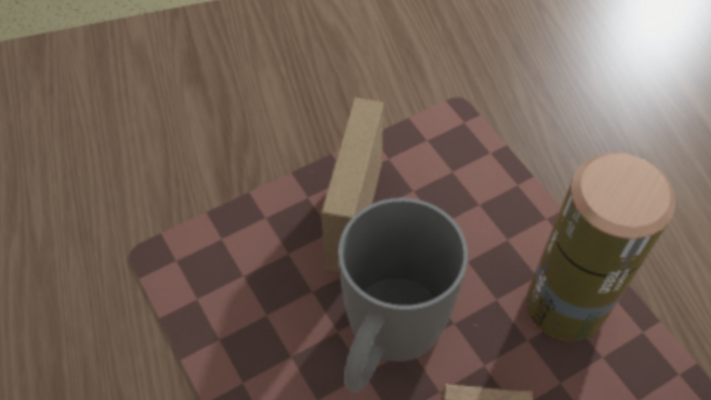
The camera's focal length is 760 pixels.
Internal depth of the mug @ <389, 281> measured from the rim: 0.083 m
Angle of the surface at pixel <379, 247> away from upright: 4 deg
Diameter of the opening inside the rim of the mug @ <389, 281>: 0.068 m
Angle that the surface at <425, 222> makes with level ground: 89 deg
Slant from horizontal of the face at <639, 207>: 0 deg
